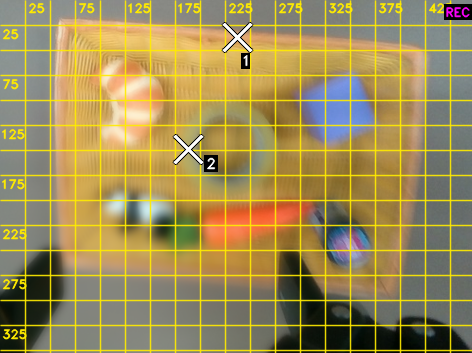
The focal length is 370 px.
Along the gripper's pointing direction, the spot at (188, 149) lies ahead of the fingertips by 266 mm.
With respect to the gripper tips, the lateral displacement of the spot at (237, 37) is 57 mm to the right.
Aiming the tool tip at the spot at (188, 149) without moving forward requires 4 mm to the right and 20 mm up.
